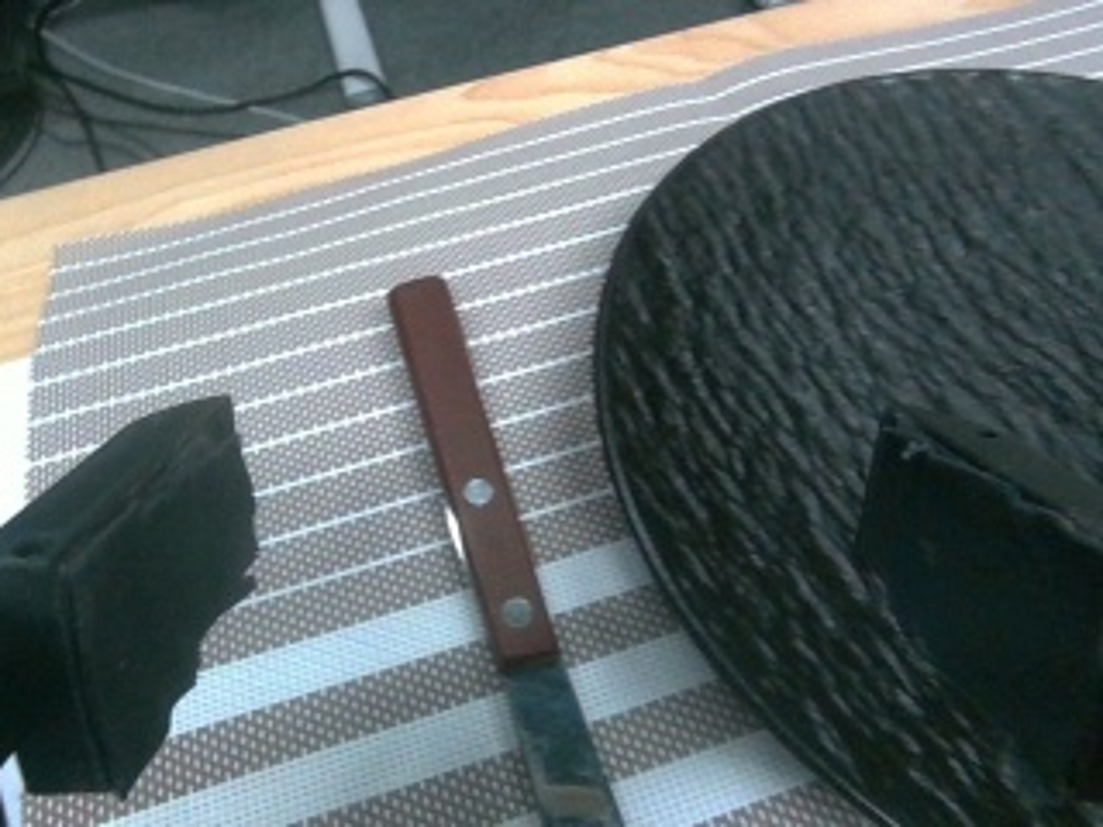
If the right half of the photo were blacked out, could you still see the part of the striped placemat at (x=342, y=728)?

yes

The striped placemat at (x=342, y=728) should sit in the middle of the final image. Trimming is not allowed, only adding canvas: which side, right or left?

left

